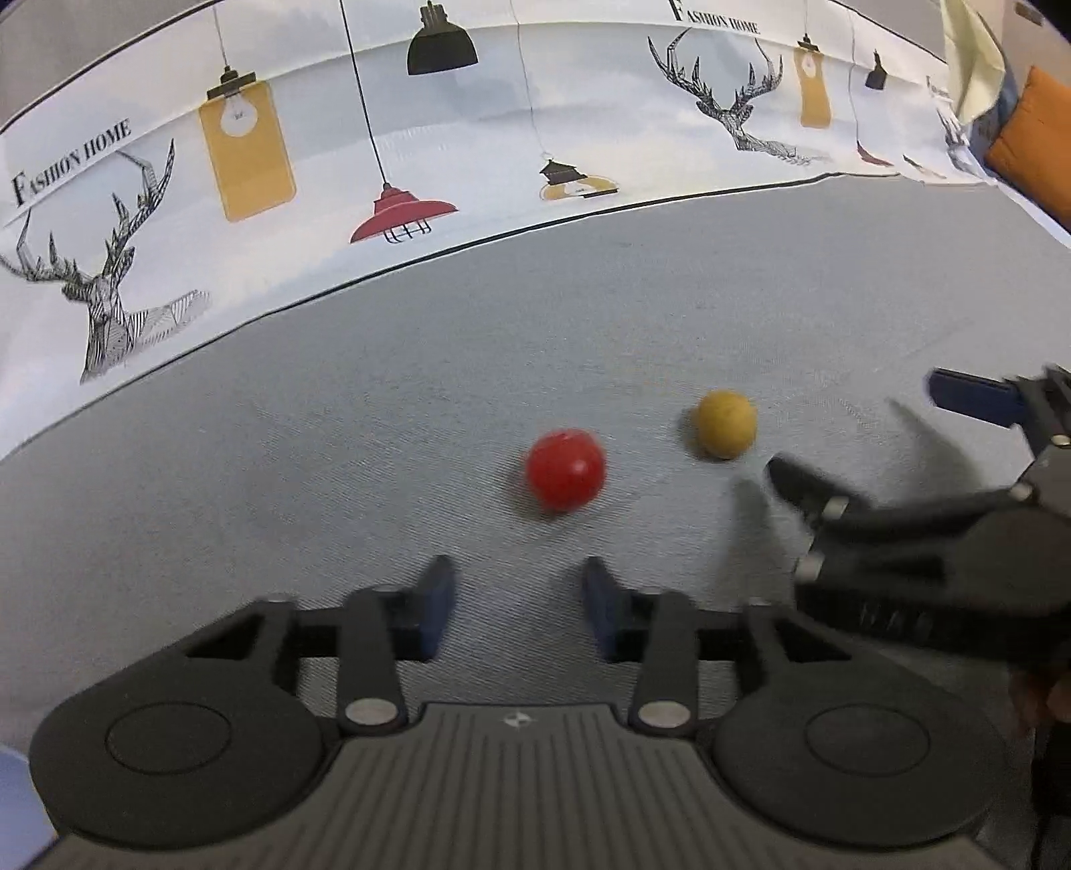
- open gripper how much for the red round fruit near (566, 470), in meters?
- Approximately 0.031 meters
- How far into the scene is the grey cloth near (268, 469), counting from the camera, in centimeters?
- Approximately 20.8 centimeters
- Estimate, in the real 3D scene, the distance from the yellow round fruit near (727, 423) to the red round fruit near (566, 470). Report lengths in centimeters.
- Approximately 7.2 centimeters
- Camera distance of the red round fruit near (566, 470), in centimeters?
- Approximately 17.6 centimeters
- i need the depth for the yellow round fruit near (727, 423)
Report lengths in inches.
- Approximately 7.5 inches
